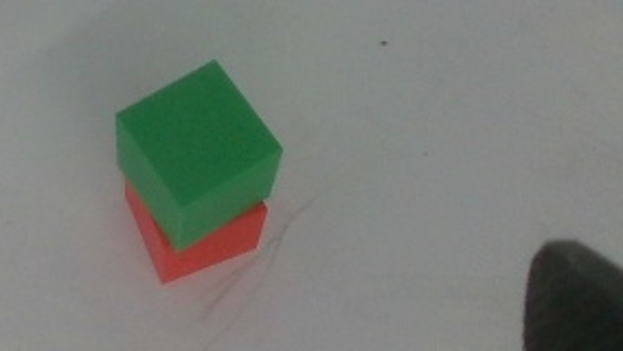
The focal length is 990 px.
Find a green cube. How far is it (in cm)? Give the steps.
Position in the image: (196, 145)
Edge pixels: (158, 91), (235, 213)
Span in pixels = sqrt((235 - 158)**2 + (213 - 91)**2) = 144 px
Actual span ~ 6.4 cm
Distance from the camera = focal length * actual span / span in pixels = 990 * 6.4 / 144 = 44.0 cm
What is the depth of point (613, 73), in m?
0.554
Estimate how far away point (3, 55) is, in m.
0.561
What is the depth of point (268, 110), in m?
0.541
